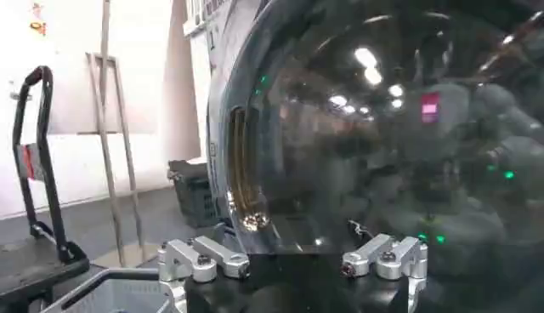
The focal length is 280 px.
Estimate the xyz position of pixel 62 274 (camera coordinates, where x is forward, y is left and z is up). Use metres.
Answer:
(0.910, 0.696, -0.366)

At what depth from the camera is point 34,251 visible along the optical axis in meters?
1.110

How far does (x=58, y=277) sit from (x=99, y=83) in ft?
2.852

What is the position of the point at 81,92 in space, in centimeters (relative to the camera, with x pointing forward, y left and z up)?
(126.3, 88.0, 31.5)

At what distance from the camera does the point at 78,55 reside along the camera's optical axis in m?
1.222

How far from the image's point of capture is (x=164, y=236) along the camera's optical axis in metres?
1.643

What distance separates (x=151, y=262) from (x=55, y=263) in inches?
15.61

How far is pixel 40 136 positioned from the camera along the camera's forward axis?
0.891m

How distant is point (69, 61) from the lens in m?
1.197

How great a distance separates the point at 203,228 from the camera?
172.5 cm

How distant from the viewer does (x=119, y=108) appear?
1.435m

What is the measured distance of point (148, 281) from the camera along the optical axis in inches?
30.95

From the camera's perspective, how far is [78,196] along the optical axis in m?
2.619

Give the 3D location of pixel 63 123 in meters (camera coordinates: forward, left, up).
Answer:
(1.231, 0.937, 0.169)
